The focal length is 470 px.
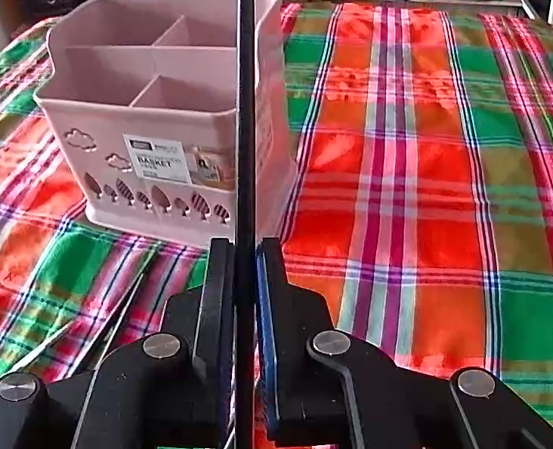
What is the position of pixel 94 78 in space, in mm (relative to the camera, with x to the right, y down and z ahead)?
(-123, -95, 285)

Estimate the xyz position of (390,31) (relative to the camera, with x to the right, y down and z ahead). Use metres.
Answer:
(0.136, -0.217, 0.491)

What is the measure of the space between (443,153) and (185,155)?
0.204m

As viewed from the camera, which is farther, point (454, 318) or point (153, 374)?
point (454, 318)

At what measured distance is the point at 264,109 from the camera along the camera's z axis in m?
0.255

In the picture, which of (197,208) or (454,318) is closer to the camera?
(454,318)

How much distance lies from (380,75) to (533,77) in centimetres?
16.4

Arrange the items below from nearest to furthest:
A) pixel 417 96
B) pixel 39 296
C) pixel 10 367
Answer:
pixel 10 367 < pixel 39 296 < pixel 417 96

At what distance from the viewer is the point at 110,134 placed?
25.8 centimetres

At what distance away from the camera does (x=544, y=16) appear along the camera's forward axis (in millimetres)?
1103

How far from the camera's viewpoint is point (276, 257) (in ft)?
0.369

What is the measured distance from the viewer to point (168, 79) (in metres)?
0.271

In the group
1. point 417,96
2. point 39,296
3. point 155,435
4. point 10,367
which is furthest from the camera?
point 417,96

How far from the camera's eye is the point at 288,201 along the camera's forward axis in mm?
326

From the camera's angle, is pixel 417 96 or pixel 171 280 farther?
pixel 417 96

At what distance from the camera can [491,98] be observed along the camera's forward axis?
0.390 m

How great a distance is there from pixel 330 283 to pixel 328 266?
1.3 cm

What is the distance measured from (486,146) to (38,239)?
35.8 centimetres

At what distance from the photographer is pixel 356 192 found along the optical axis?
12.89 inches

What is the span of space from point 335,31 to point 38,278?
405 millimetres

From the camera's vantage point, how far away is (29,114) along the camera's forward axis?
0.443 m

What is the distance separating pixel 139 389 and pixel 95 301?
0.234 m

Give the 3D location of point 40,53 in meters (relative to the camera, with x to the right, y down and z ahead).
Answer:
(-0.324, -0.225, 0.546)
